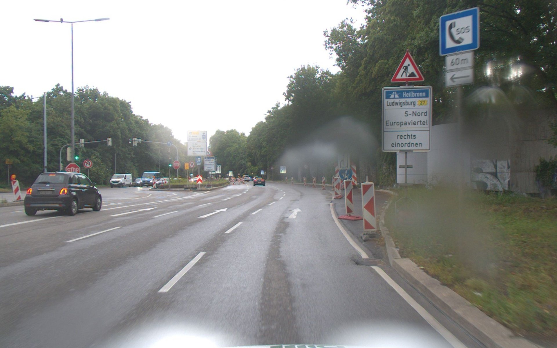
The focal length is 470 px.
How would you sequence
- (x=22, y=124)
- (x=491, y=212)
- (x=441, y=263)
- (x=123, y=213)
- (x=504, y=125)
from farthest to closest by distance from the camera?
(x=22, y=124) → (x=504, y=125) → (x=123, y=213) → (x=491, y=212) → (x=441, y=263)

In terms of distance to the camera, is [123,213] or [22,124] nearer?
[123,213]

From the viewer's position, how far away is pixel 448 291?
18.5 ft

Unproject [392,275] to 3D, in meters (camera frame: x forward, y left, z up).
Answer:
(7.00, -1.63, -1.48)

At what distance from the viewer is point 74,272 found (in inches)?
276

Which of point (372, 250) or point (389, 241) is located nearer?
point (372, 250)

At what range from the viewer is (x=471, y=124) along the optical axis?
28.9m

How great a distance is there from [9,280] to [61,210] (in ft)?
31.5

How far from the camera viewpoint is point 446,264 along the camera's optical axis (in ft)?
22.4

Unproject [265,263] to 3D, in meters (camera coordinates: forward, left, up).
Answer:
(7.93, 0.30, -1.49)

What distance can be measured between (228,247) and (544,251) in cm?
567

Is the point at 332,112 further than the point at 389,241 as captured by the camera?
Yes

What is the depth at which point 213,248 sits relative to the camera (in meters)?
9.16

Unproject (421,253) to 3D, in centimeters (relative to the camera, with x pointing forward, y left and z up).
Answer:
(753, -223, -126)

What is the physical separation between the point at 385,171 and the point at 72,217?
36.1 m

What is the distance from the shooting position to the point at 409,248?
8.25 meters

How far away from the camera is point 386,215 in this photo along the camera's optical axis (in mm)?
14492

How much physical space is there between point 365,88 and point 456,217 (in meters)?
19.1

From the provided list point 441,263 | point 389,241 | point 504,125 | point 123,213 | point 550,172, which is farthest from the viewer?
point 504,125

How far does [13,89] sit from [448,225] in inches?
3333

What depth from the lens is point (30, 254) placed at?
857 centimetres

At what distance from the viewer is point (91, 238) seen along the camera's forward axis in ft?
34.8

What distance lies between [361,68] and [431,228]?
2028cm
